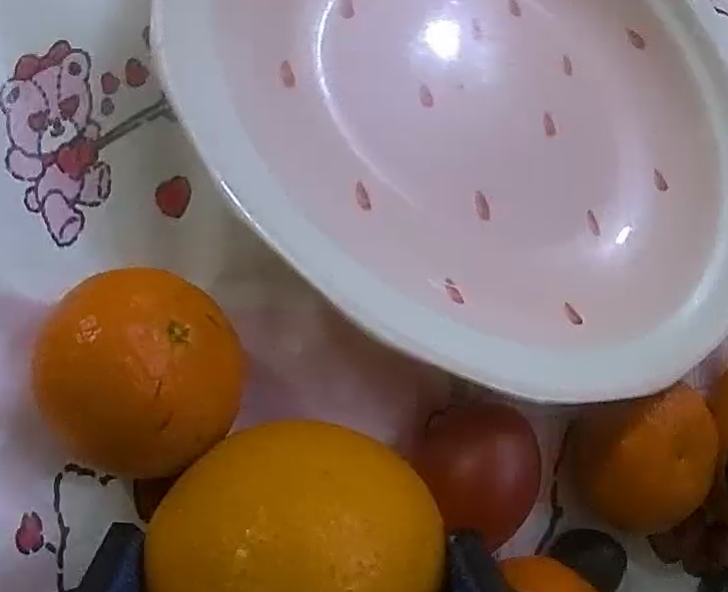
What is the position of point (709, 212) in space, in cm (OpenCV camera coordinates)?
(11.7, -3.1, 18.5)

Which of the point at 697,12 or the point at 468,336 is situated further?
the point at 697,12

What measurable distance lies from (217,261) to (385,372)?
4.8 cm

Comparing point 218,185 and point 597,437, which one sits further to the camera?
point 597,437

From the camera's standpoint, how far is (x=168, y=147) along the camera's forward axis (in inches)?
5.61

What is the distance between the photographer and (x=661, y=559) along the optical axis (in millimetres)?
164

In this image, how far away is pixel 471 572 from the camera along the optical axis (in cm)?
9.7

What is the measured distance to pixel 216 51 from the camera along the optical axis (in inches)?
5.46

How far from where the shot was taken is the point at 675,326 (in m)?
0.159

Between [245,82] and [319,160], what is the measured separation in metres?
0.028

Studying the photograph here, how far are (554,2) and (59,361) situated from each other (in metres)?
0.201

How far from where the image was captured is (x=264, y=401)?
5.48 inches

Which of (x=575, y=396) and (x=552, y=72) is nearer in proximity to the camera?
(x=575, y=396)

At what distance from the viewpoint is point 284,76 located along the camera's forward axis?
0.160 m

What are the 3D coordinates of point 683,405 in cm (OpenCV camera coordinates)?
(8.7, 2.6, 14.9)

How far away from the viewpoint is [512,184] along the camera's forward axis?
17.8 cm

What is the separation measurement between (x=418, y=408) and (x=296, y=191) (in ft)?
0.197
